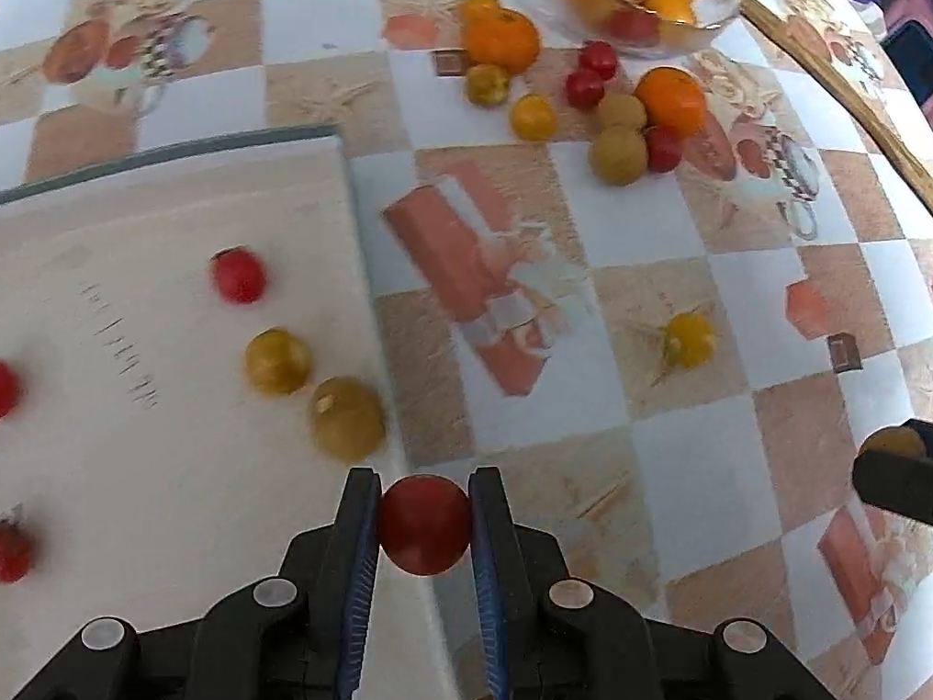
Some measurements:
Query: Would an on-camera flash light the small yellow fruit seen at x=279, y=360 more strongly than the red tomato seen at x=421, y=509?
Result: no
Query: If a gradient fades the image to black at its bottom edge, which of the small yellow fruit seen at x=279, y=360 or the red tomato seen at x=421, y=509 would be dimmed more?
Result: the red tomato
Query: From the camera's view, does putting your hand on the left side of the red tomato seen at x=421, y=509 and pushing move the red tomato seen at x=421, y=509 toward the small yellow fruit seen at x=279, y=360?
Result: no
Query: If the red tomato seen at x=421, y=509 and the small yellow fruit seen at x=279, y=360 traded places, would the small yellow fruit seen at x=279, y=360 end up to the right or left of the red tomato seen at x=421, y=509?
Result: right
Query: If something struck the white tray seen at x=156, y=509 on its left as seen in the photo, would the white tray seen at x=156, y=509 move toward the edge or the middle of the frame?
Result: the middle
